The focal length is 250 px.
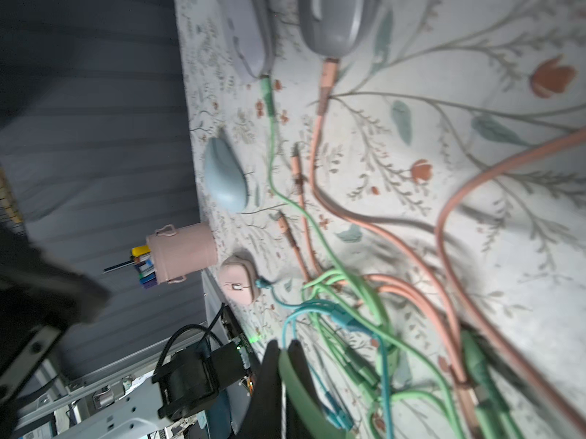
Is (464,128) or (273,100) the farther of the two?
(273,100)

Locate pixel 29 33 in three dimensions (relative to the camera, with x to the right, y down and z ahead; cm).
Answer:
(-39.4, -26.0, 35.3)

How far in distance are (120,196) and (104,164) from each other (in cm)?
6.7

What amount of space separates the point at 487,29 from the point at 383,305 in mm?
130

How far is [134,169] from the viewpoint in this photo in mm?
506

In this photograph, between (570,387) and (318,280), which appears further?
(318,280)

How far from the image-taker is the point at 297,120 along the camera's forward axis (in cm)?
20.0

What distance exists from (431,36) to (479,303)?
116 millimetres

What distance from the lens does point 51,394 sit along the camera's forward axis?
0.585 meters

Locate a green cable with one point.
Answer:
(290, 379)

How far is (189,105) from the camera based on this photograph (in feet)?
1.457

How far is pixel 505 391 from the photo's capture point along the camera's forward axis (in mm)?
118

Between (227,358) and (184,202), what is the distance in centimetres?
34.5

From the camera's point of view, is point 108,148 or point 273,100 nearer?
point 273,100

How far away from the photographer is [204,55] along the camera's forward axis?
0.338m

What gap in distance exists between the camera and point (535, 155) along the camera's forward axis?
92mm

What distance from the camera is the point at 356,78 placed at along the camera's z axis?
146 millimetres

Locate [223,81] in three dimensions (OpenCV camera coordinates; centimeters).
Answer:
(-8.8, -16.2, 30.6)
